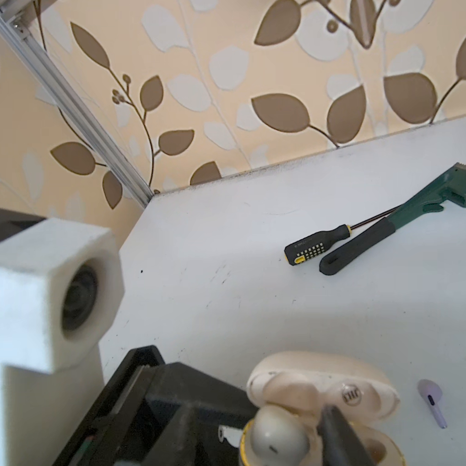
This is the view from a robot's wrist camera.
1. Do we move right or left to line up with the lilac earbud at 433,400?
right
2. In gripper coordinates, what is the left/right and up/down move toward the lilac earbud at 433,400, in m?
right 0.149 m, then down 0.135 m
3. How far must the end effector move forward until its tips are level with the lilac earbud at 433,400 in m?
0.114 m
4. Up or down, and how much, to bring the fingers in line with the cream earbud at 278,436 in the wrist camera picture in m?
down 0.006 m
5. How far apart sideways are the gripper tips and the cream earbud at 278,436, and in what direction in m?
right 0.007 m
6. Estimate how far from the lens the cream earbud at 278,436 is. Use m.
0.097 m
